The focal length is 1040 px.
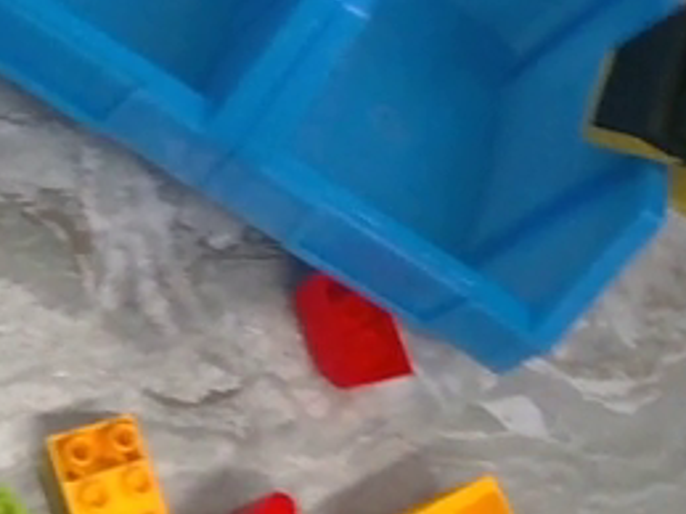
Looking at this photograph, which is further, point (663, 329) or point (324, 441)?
point (663, 329)

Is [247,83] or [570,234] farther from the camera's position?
[570,234]

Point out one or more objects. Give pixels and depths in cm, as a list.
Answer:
- blue bin (80, 56): 35.3 cm

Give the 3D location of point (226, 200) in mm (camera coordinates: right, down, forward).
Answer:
(-45, -22, 394)

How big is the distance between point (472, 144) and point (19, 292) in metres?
0.26

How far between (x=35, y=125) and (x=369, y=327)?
0.15 metres

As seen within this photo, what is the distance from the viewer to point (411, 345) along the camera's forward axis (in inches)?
18.14

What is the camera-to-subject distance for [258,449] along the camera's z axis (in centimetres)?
39.6

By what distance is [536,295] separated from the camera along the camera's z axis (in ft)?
1.40

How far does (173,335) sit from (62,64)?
0.359ft

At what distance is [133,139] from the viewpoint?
14.96 inches

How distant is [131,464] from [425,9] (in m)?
0.32

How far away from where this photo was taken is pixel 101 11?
0.43m

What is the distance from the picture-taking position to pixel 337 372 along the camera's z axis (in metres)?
0.42

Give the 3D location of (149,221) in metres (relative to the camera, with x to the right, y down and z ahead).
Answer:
(-0.077, -0.014, 0.409)

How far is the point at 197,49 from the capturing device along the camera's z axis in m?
0.45

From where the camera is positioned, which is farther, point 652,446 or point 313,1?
point 652,446

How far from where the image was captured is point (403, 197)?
49.5cm
